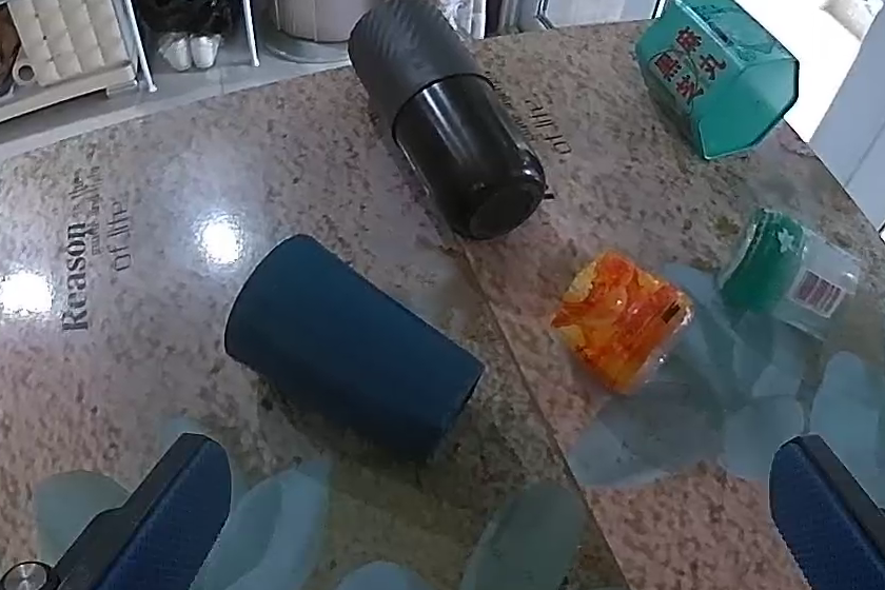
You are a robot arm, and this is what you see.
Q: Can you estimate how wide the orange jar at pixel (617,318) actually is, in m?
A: 0.058 meters
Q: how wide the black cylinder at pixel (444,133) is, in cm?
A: 7.3 centimeters
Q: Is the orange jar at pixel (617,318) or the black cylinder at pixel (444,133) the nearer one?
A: the orange jar
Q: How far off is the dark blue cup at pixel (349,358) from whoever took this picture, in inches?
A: 11.3 inches
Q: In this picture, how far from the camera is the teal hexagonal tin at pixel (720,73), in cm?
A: 42.8 centimeters
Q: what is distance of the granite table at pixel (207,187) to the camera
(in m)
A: 0.414 meters
